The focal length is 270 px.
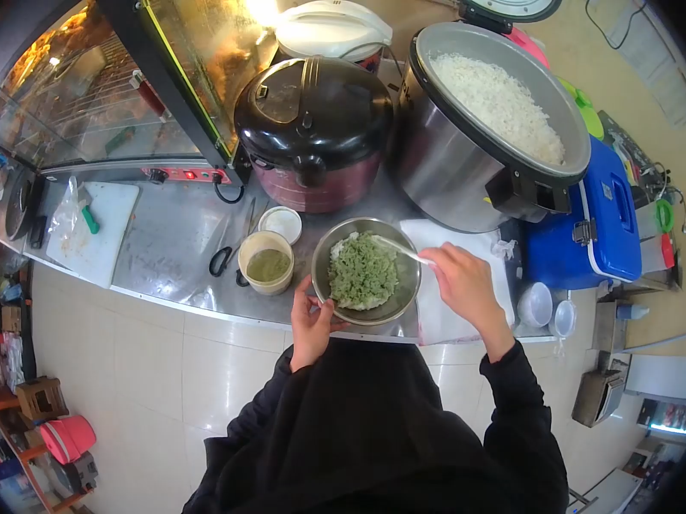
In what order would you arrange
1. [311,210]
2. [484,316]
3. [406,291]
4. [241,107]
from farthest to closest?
[311,210] > [406,291] > [241,107] > [484,316]

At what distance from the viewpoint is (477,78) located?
0.43 metres

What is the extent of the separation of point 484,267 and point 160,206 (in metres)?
0.71

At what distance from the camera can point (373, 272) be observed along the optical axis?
496mm

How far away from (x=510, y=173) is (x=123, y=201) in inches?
32.92

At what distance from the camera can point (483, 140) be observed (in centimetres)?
28.0

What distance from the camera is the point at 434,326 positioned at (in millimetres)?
515

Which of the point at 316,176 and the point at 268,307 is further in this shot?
the point at 268,307

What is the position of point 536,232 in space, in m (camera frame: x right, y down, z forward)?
(0.457, -0.057, 0.499)

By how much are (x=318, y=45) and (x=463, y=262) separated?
54.7 cm

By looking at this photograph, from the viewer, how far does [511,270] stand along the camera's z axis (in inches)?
22.21

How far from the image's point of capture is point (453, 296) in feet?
1.12

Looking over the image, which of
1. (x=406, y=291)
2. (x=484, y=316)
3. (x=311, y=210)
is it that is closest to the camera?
(x=484, y=316)

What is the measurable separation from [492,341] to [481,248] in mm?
316

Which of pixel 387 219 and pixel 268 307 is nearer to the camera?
pixel 268 307

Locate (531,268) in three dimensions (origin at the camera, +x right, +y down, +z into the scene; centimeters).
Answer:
(47.1, 3.0, 53.6)

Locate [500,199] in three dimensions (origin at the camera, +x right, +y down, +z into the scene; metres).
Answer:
(0.213, -0.076, 0.305)

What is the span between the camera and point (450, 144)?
404 millimetres

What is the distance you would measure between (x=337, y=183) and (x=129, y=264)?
21.15 inches

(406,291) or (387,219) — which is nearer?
(406,291)

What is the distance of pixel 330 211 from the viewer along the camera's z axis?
575 mm

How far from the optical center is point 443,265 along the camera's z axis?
0.35 meters

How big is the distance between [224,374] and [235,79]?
162.6 centimetres
